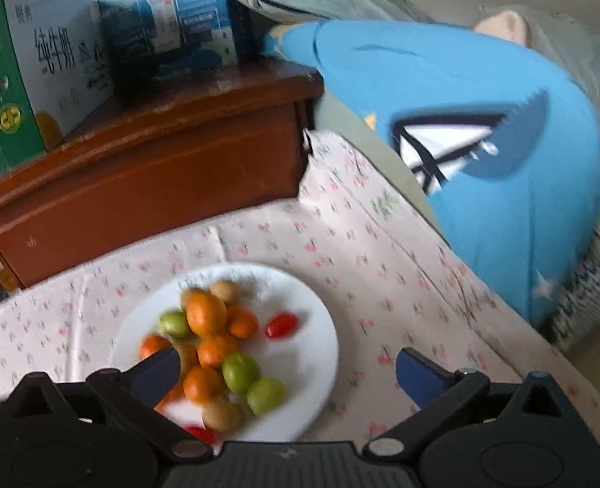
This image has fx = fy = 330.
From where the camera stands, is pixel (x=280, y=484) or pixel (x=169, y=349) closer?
pixel (x=280, y=484)

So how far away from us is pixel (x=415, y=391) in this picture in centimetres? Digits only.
10.7

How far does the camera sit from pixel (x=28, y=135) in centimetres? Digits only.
25.4

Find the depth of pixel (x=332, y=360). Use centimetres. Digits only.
24.8

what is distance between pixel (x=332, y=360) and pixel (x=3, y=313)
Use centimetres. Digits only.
45.8

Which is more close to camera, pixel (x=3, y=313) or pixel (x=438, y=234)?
pixel (x=438, y=234)

